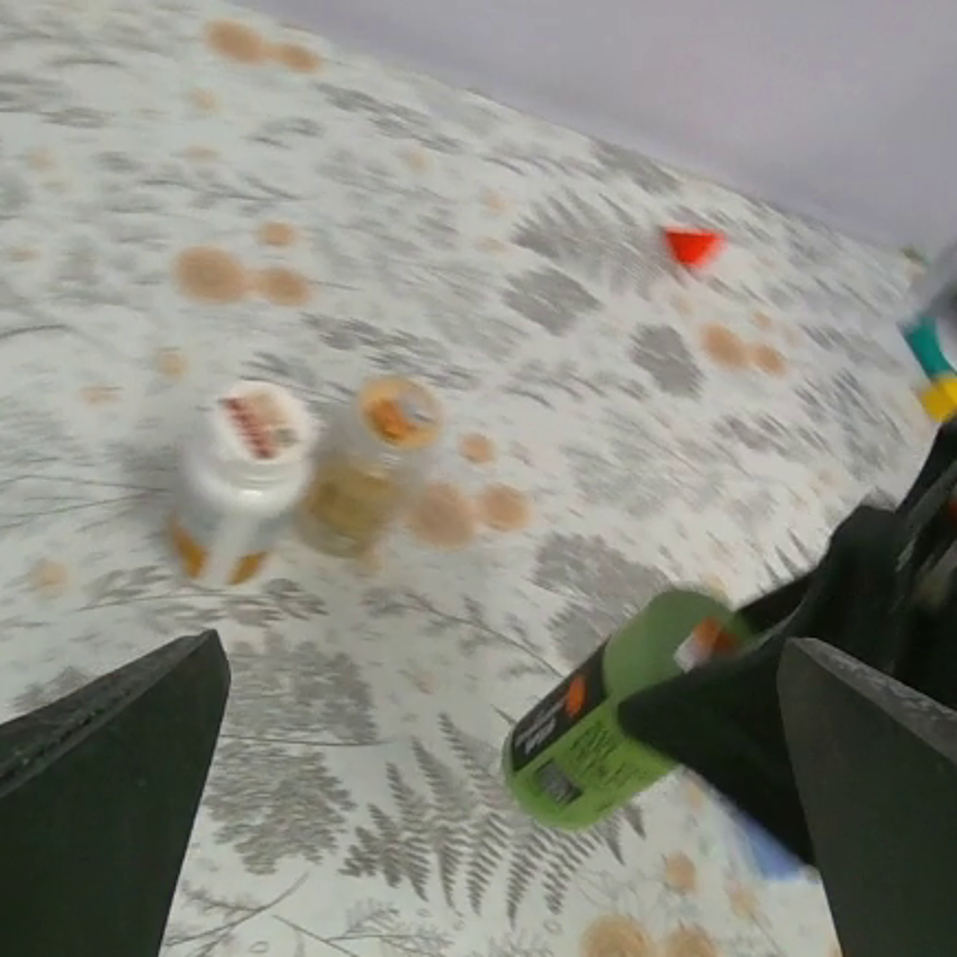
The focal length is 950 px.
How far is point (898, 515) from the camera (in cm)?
20.9
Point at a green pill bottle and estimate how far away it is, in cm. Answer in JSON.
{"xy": [575, 768], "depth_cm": 33.3}
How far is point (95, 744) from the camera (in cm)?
10.3
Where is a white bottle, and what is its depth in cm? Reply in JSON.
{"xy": [245, 467], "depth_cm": 35.8}
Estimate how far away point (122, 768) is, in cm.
11.0
